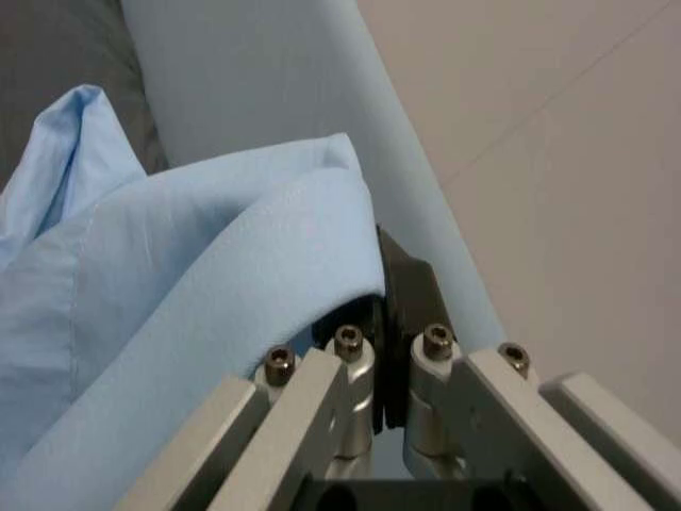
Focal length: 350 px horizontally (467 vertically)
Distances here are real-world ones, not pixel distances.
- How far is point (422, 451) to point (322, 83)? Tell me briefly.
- Around 518mm.
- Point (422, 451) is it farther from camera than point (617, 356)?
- Nope
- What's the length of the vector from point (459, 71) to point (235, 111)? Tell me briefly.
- That's roughly 370mm.
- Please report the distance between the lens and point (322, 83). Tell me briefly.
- About 549mm from the camera.
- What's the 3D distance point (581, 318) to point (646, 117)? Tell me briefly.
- Close to 204mm.
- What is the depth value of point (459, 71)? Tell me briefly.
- Roughly 497mm from the viewpoint.
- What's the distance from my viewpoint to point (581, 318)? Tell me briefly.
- 450mm.
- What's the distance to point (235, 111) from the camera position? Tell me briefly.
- That's 603mm.
